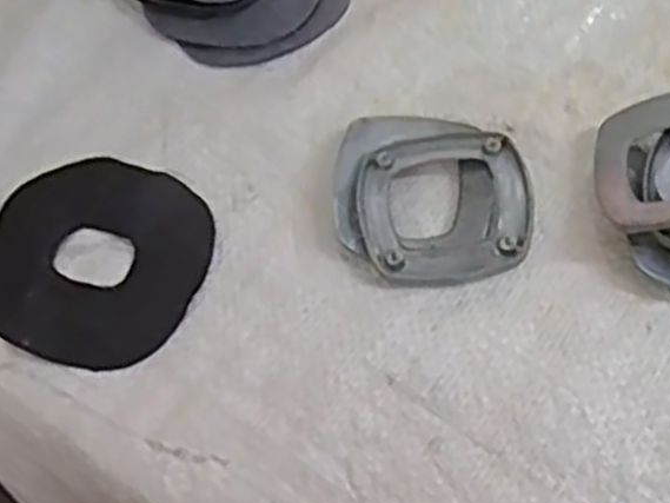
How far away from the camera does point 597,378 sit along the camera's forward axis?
299 millimetres

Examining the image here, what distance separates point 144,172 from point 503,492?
7.01 inches

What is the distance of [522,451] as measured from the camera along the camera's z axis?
29.3cm

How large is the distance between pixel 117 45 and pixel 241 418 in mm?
173

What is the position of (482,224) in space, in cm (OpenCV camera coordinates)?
(5.3, -1.0, 32.4)

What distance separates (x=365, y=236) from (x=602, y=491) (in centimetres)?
11.7

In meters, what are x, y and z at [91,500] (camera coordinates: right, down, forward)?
(-0.081, 0.083, 0.323)

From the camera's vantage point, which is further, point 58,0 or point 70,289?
point 58,0

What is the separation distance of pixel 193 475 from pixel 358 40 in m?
0.18

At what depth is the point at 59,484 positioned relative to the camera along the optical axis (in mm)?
333

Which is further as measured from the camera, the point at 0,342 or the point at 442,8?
the point at 442,8

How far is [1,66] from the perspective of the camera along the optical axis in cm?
39.2

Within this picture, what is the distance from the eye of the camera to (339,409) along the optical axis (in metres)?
0.31

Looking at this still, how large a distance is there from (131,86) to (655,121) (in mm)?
208

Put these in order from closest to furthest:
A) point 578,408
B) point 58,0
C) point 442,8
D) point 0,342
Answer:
point 578,408
point 0,342
point 442,8
point 58,0

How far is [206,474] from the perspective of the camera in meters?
0.31

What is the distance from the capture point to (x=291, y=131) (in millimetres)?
357

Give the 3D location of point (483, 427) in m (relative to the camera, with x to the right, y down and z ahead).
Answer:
(0.049, 0.057, 0.299)

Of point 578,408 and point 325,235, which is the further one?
point 325,235

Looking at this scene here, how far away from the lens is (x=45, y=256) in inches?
13.53

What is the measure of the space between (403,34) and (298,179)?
0.251ft

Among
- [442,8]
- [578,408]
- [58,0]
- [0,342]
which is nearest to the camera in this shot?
[578,408]

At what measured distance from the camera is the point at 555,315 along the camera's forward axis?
311mm
